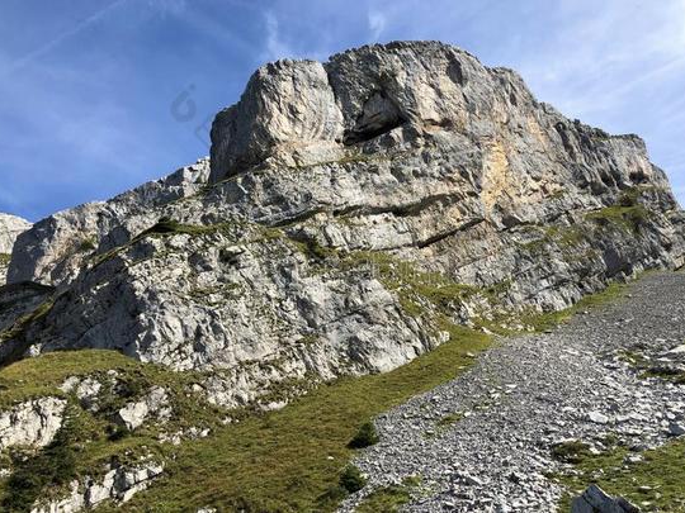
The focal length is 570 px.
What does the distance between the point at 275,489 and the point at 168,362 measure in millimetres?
23261

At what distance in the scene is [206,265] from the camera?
205 ft

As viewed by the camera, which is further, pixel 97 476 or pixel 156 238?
pixel 156 238

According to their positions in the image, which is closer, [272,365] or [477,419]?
[477,419]

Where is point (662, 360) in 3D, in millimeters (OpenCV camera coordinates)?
(26921, 8758, 48027)

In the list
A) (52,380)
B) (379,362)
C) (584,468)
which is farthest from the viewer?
(379,362)

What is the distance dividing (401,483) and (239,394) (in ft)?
78.3

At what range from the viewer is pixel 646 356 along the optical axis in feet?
167

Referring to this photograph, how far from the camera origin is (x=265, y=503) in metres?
31.0

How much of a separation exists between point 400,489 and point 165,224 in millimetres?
51906

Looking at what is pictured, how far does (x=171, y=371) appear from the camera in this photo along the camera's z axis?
5083 centimetres

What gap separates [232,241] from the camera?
6713 centimetres

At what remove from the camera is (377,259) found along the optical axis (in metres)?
77.1

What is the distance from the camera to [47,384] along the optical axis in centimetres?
4620

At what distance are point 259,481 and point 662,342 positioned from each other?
4155 cm

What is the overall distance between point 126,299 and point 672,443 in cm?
4837

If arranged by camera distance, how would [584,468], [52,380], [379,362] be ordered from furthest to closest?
[379,362] > [52,380] > [584,468]

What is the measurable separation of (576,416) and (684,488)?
1241 centimetres

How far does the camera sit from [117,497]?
3680 centimetres

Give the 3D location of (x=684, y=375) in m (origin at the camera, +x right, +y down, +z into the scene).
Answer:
(25.12, 8.77, 41.99)

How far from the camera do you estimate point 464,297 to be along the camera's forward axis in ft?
243

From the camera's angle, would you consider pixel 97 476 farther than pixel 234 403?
No

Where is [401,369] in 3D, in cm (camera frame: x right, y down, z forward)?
(575, 1104, 5568)
